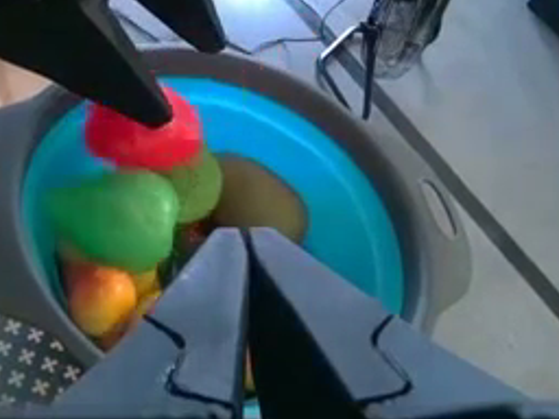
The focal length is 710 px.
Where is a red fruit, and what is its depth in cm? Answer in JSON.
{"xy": [136, 145], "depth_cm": 32.4}
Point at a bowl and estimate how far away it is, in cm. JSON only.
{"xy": [387, 238], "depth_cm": 35.0}
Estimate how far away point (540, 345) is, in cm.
171.7
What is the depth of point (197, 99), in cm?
38.4
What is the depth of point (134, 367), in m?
0.063
